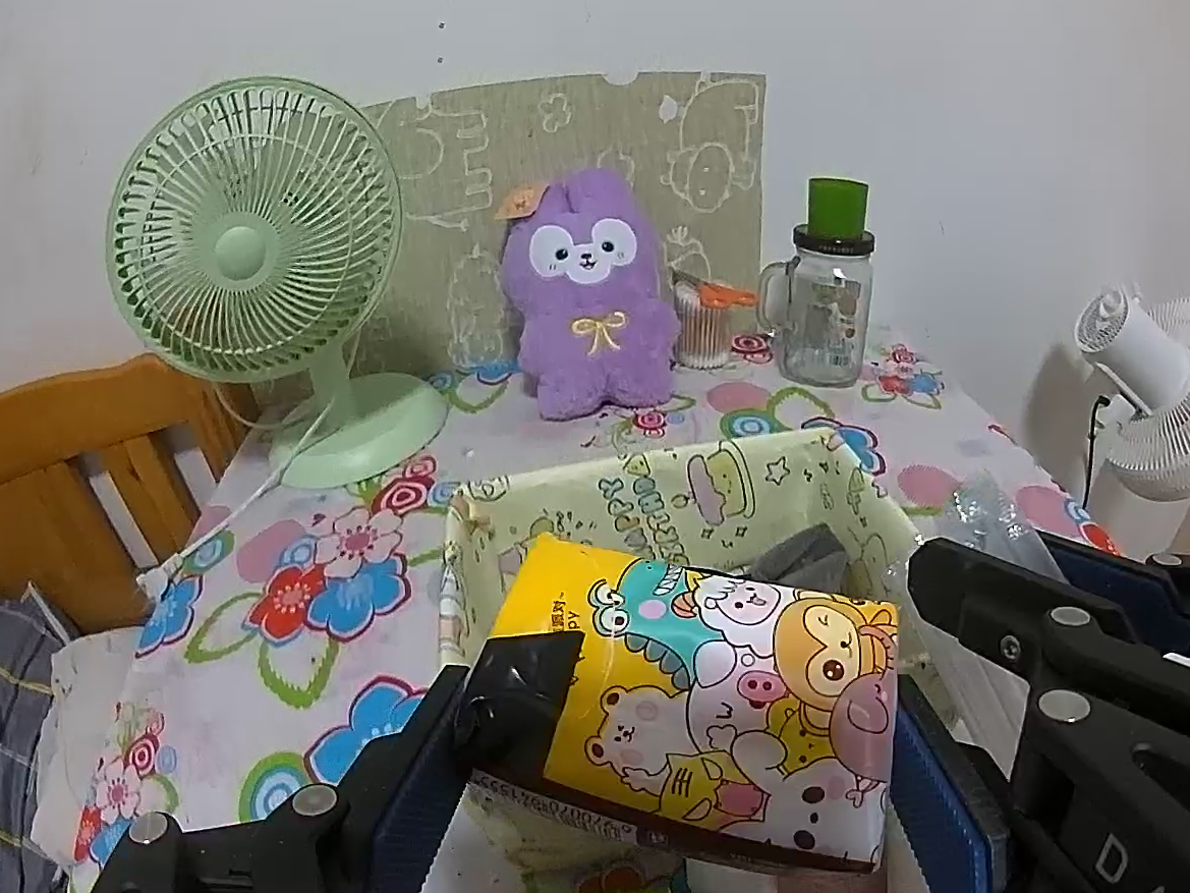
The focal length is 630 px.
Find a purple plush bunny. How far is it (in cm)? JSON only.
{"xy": [583, 260], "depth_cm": 48.4}
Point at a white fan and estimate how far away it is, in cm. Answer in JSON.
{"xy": [1183, 366], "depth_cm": 57.0}
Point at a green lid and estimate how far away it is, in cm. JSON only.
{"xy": [838, 205], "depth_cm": 46.4}
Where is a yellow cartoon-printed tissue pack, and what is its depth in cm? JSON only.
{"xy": [730, 715], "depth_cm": 9.6}
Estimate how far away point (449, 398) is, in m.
0.56
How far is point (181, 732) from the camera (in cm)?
26.5
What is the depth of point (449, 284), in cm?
55.7
